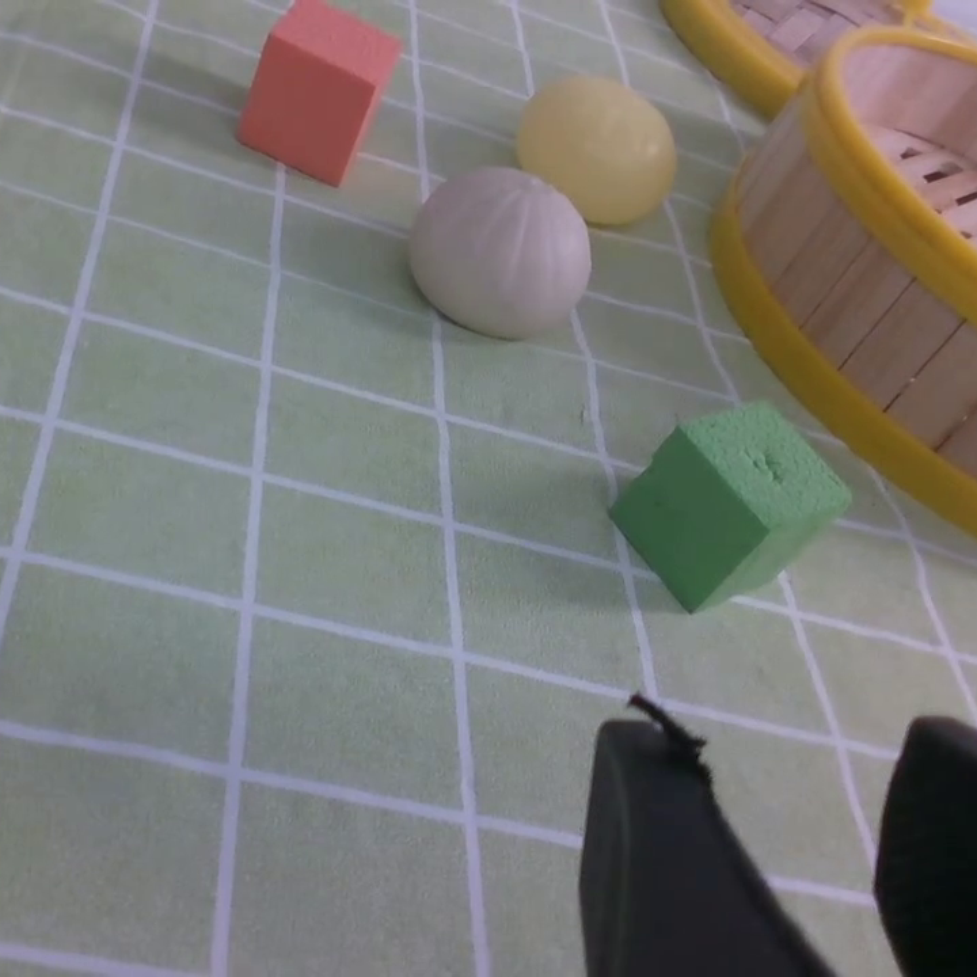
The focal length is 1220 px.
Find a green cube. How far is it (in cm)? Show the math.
Location: (736, 493)
Endpoints: (651, 569), (800, 434)
Size in pixels = sqrt((800 - 651)^2 + (569 - 434)^2) = 201 px
True size: about 4.8 cm
Depth = focal length * true size / size in pixels = 1220 * 4.8 / 201 = 29.1 cm
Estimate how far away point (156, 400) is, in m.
0.286
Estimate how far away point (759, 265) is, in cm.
39.8
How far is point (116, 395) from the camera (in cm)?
28.2
